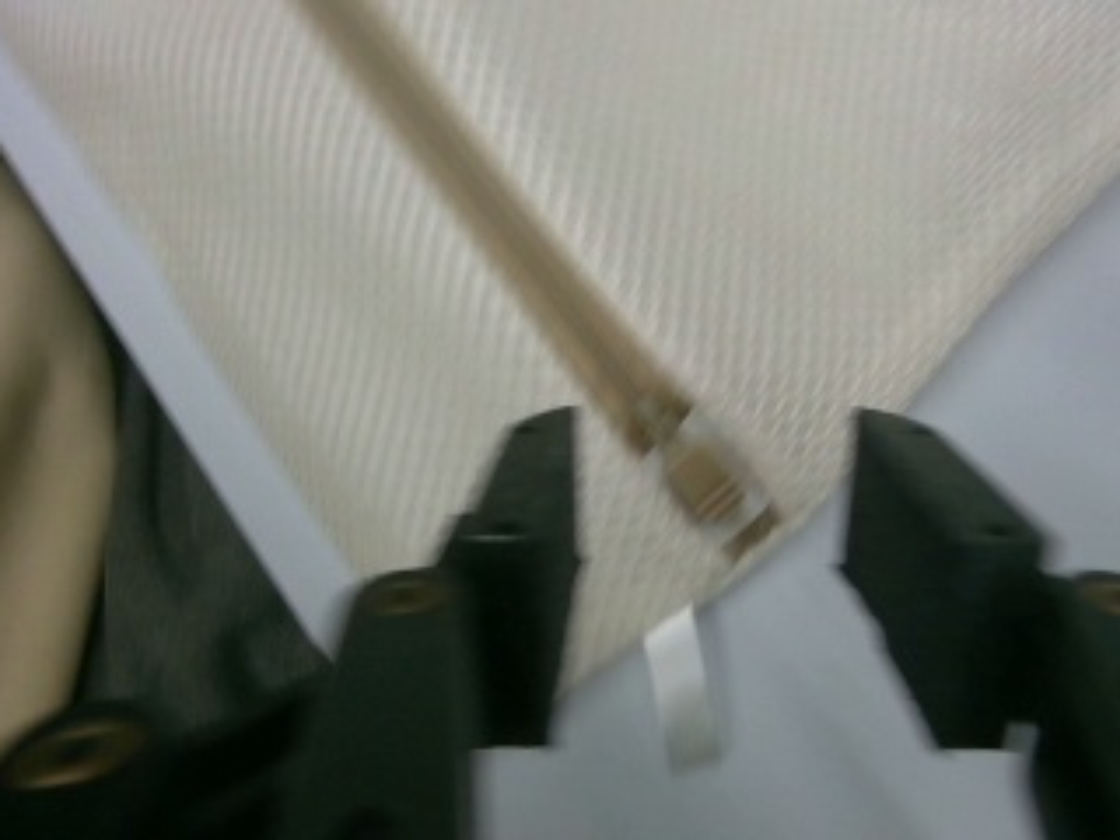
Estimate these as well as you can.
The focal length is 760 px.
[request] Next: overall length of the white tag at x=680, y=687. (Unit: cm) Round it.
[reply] Estimated 3 cm.
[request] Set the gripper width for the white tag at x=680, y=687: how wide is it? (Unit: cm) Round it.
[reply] Around 1 cm, I'd say.
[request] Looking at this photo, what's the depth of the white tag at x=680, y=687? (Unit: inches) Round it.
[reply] 6 in from the camera.
